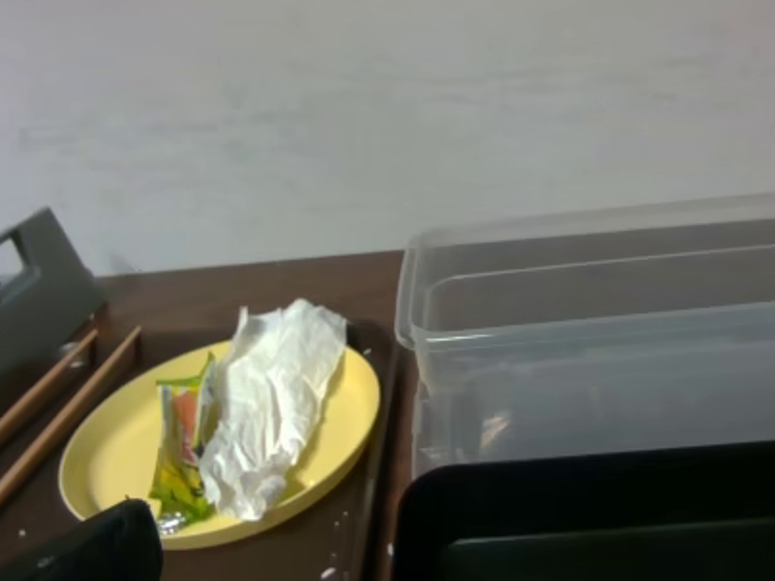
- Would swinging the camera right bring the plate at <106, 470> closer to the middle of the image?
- no
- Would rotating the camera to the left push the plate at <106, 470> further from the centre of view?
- no
